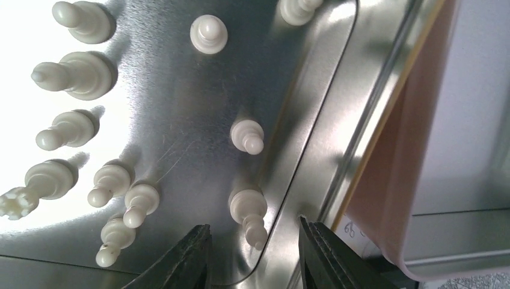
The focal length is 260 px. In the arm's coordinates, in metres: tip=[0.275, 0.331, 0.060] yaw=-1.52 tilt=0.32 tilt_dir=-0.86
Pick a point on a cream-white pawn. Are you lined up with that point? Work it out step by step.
Cream-white pawn: at (117, 235)
Going straight down, the gripper lands at: (242, 193)
Offset right in the image ≈ -0.063 m
Offset up in the image ≈ -0.016 m
Image right, in the arm's axes = (cos(yaw), sin(yaw)) = (cos(-1.52), sin(-1.52)) = (0.051, -0.999)
Image up, in the arm's axes = (-sin(yaw), cos(yaw)) = (0.999, 0.051)
Move = offset right × image right + offset up × image up = -0.063 × (0.051, -0.999) + (-0.016) × (0.999, 0.051) = (-0.019, 0.062) m
New position = tip + move = (0.275, 0.331) + (-0.019, 0.062) = (0.256, 0.393) m
Length of the move = √((-0.019)² + 0.062²) = 0.065 m
Lined up (within 0.02 m)? 0.065 ≥ 0.02, so no
